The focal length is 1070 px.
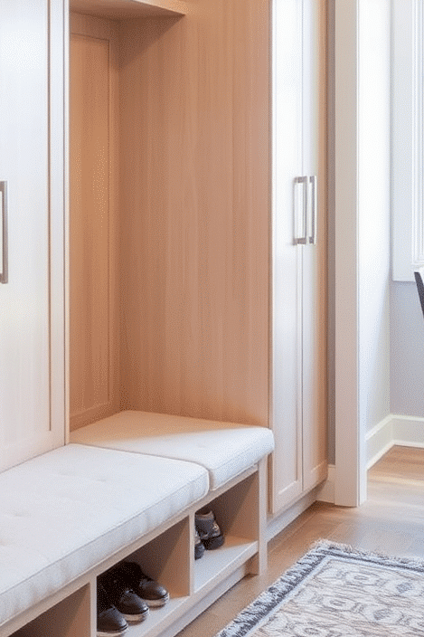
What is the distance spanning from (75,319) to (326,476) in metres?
1.37

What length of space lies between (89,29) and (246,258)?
0.95 meters

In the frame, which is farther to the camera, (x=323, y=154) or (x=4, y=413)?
(x=323, y=154)

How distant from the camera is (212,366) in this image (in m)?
3.75

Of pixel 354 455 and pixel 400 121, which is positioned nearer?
pixel 354 455

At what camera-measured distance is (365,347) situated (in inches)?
193

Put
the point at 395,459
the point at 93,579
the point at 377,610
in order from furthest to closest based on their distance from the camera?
1. the point at 395,459
2. the point at 377,610
3. the point at 93,579

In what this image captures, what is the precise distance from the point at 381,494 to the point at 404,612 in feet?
4.31

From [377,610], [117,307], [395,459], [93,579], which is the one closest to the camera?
[93,579]

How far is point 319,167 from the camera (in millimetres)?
4194

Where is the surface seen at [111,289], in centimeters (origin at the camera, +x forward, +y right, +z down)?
(383, -36, -11)

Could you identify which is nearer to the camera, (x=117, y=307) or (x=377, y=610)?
(x=377, y=610)

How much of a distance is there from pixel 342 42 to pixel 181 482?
6.74 feet

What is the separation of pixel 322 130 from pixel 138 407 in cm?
131

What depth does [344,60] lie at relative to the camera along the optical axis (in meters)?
4.19

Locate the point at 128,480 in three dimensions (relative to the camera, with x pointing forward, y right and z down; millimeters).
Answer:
(2881, -225, 432)

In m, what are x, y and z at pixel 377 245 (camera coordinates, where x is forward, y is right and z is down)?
(5.10, 0.78, -0.35)

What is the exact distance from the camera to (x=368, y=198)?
4.91 meters

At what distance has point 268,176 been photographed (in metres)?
3.65

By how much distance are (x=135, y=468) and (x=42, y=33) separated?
124 cm

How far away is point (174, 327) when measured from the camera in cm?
380

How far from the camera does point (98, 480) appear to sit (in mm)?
2862

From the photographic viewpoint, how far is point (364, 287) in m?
4.85
